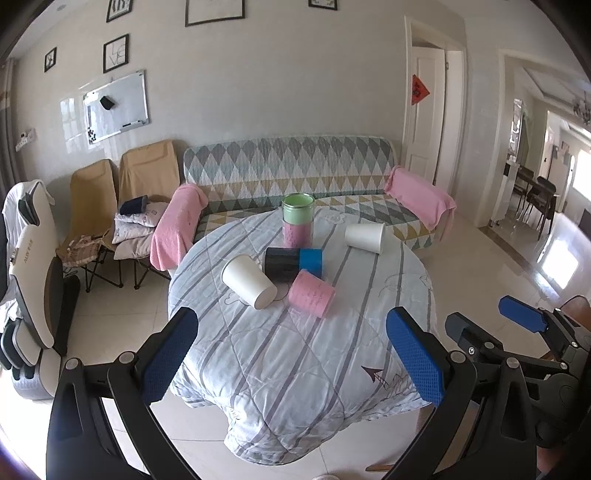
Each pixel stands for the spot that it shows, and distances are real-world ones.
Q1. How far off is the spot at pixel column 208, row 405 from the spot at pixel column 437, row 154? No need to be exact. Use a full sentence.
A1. The segment joining the spot at pixel column 437, row 154 and the spot at pixel column 208, row 405 has a length of 3.03 m.

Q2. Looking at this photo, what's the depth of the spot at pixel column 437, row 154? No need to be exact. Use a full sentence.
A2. Relative to the camera, the spot at pixel column 437, row 154 sits at a depth of 2.19 m.

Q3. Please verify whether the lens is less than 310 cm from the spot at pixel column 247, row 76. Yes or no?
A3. yes

